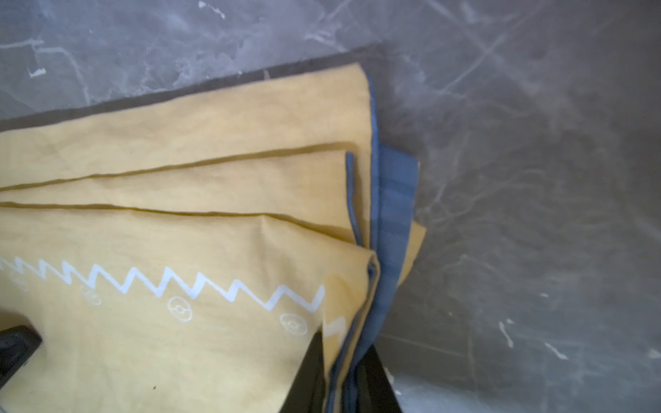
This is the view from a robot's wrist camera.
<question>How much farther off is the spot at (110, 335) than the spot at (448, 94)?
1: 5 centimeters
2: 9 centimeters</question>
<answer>1</answer>
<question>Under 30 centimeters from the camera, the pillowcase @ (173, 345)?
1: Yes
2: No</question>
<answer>1</answer>
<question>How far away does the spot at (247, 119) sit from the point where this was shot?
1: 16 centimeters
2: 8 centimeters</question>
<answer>2</answer>
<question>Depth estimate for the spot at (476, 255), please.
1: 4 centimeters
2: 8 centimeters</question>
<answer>2</answer>
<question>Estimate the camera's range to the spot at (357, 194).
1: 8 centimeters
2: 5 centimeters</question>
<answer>1</answer>
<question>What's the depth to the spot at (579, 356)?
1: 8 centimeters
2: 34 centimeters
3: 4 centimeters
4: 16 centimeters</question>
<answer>1</answer>
